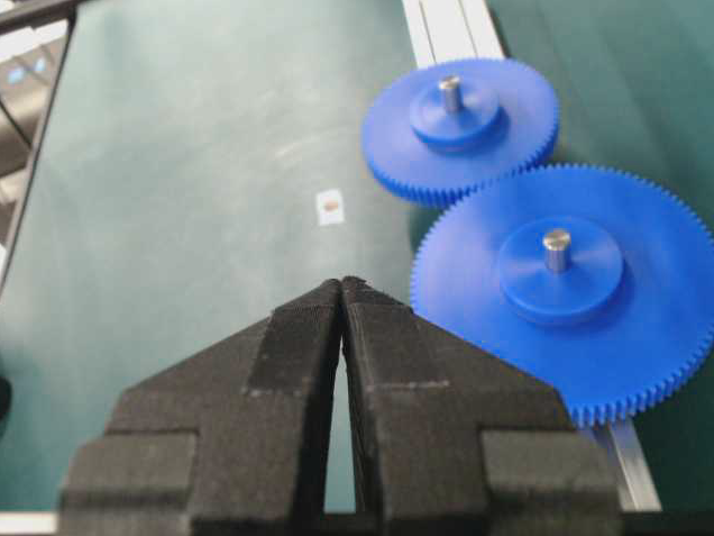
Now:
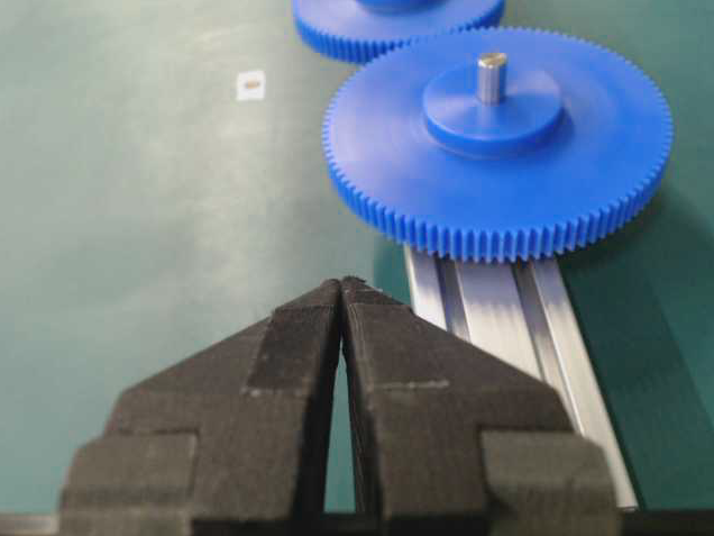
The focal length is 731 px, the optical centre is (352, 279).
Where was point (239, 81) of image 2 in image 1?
[319, 203]
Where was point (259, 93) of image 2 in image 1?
[339, 216]
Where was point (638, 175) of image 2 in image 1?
[697, 340]
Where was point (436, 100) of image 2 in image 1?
[508, 269]
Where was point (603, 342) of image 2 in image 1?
[677, 479]
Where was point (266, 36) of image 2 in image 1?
[337, 149]
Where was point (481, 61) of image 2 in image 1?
[545, 240]
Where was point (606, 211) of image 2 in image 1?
[671, 380]
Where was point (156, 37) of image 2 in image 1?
[236, 156]
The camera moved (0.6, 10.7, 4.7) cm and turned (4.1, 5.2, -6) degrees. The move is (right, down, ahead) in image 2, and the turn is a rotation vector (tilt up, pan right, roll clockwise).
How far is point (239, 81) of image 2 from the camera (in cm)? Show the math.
Same point in image 1: (319, 203)
Lens distortion: small
With the camera's turn undone = (319, 203) rotated by (-4.1, -5.2, 6) degrees = (258, 249)
Disparity in y = 249 - 81 = 168 px
Pixels from centre = 249 - 279 = -30 px
Depth = (focal length * move down - pixels from centre * move ahead) / disparity = (731 * 10.7 - (-30) * 4.7) / 168 = (7821.7 - (-141)) / 168 = 7962.7 / 168 = 47.4 cm
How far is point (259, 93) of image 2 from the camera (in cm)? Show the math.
Same point in image 1: (339, 216)
Lens distortion: small
With the camera's turn undone = (339, 216) rotated by (-4.1, -5.2, 6) degrees = (277, 264)
Disparity in y = 264 - 93 = 171 px
Pixels from centre = 264 - 279 = -15 px
Depth = (focal length * move down - pixels from centre * move ahead) / disparity = (731 * 10.7 - (-15) * 4.7) / 171 = (7821.7 - (-70.5)) / 171 = 7892.2 / 171 = 46.2 cm
